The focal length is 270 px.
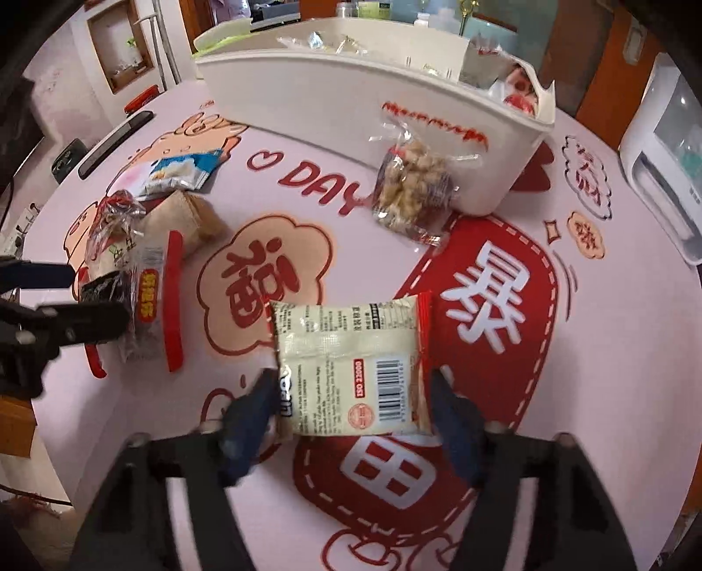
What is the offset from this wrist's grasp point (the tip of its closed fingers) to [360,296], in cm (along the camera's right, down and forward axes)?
(0.3, -4.0, 0.9)

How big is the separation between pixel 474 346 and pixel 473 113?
0.116 m

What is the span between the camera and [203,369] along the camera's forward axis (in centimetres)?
12.2

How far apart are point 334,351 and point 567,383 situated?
139 mm

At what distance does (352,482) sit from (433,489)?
0.127 ft

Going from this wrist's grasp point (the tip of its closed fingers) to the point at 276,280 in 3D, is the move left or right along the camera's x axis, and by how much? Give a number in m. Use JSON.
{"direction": "left", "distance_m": 0.042}

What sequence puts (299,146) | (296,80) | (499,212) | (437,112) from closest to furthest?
1. (437,112)
2. (296,80)
3. (499,212)
4. (299,146)

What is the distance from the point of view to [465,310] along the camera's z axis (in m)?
0.136

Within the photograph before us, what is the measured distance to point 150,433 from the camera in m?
0.106

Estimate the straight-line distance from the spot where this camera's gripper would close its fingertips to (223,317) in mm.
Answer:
76

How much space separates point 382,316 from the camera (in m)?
0.114

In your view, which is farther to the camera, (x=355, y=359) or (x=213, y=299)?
(x=213, y=299)

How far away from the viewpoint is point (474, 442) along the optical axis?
0.066 metres

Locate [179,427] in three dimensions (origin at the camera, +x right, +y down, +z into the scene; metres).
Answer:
(-0.091, 0.066, 0.109)

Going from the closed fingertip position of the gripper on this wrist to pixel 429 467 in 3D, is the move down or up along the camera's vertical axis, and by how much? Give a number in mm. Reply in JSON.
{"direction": "down", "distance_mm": 40}

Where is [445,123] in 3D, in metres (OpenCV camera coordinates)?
(0.046, -0.089, 0.105)

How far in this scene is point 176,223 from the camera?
0.144 metres

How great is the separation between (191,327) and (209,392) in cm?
3.9

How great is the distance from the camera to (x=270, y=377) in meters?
0.105

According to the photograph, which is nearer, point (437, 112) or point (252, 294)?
point (437, 112)

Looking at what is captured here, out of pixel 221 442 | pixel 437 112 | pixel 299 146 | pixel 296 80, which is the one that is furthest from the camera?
pixel 299 146

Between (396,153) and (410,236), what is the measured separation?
49mm

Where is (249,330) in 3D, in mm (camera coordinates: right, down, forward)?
(-53, 14, 131)

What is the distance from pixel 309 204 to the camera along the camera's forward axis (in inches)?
6.47

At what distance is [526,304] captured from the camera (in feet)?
0.450

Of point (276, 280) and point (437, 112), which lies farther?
point (276, 280)

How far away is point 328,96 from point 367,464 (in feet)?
0.681
